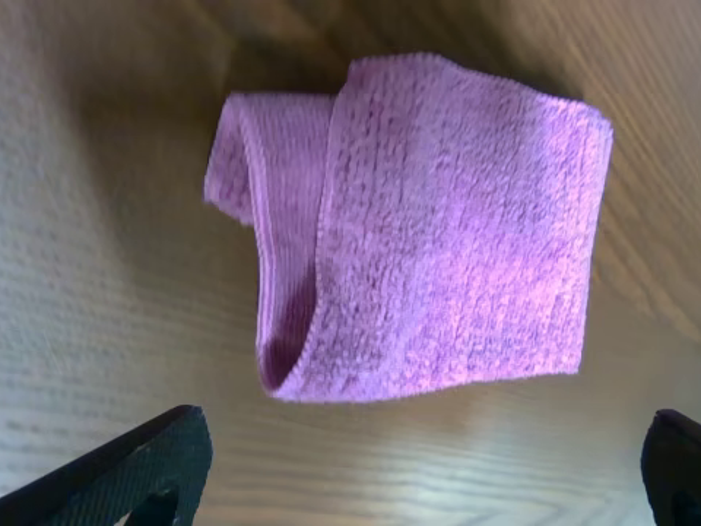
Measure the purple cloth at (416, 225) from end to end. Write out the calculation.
Real span ≈ 11.9 cm
Endpoints: (394, 58), (439, 388)
Span in pixels = √((439 − 394)² + (388 − 58)²) = 333 px
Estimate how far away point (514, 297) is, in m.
0.19
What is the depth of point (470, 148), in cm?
16.2
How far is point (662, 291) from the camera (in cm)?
38.1
